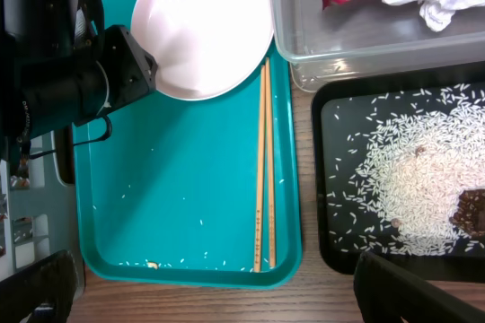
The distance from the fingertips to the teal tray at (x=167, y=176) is 29 cm.
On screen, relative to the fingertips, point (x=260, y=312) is lower.
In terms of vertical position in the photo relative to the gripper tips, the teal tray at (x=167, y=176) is further up.
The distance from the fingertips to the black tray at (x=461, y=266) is 30 cm.
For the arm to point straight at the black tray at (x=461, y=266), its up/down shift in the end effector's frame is 13 cm down.
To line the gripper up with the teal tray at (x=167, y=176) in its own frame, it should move 6 cm left and 10 cm down.
